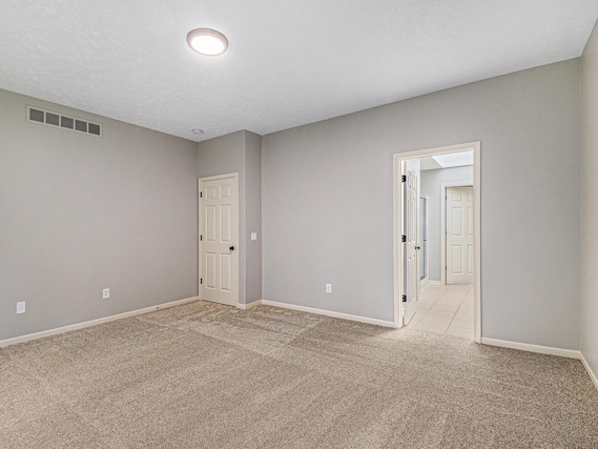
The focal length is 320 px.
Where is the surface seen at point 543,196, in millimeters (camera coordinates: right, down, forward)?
(2256, -262, 2955)

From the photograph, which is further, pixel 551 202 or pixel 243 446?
pixel 551 202

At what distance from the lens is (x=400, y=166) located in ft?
12.4

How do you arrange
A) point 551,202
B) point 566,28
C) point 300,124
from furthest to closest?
point 300,124 > point 551,202 > point 566,28

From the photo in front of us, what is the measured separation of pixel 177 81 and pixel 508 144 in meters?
3.33

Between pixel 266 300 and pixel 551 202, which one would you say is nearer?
pixel 551 202

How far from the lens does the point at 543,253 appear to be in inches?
117

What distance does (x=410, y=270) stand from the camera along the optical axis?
4290 mm

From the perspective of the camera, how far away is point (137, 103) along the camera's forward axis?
371 cm

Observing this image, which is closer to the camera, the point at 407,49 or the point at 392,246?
the point at 407,49

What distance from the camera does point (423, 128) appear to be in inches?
141

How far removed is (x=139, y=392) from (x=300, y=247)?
274 cm

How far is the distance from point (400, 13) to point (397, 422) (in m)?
2.73

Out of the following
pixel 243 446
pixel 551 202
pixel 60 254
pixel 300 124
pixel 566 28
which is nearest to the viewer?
pixel 243 446

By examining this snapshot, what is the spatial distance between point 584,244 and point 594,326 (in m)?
0.68

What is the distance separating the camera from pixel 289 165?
4.72m

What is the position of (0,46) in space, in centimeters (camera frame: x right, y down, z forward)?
(-241, -143, 252)

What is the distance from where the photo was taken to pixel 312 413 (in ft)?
6.83

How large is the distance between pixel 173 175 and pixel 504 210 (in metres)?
4.49

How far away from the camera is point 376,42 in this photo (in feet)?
8.43

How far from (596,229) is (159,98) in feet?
14.0

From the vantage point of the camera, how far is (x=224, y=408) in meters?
2.14

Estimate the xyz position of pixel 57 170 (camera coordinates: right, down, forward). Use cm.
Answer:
(-286, -63, 370)
